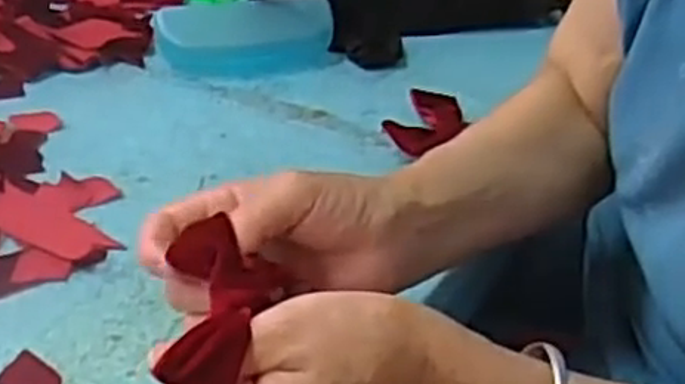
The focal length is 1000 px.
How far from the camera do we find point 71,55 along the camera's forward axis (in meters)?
0.82

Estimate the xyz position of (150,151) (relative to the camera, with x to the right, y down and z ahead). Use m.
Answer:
(-0.141, -0.030, 0.726)

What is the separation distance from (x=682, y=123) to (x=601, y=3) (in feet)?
0.41

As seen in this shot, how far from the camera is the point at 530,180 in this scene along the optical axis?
589 mm

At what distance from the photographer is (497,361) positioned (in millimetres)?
460

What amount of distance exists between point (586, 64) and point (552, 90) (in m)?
0.03

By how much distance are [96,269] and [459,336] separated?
25.3 centimetres

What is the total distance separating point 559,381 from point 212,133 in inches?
14.43

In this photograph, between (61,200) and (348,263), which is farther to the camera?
(61,200)

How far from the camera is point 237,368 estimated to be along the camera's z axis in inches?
16.68

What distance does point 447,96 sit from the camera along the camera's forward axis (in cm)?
79.9

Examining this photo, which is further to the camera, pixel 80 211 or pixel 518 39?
pixel 518 39

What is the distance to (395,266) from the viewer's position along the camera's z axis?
0.51m

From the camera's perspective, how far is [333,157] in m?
0.74

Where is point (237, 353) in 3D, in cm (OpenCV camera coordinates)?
(-4.5, 6.8, 42.4)

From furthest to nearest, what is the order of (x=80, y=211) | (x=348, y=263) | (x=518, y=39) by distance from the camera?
(x=518, y=39) → (x=80, y=211) → (x=348, y=263)

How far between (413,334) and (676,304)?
0.17 m

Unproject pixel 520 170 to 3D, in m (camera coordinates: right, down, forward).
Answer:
(0.099, -0.013, 0.585)

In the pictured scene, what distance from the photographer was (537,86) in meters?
0.65

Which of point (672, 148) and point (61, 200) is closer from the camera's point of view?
point (672, 148)

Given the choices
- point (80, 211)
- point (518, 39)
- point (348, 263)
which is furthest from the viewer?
point (518, 39)

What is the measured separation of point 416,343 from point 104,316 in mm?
212

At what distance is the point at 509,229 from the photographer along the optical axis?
0.57 metres
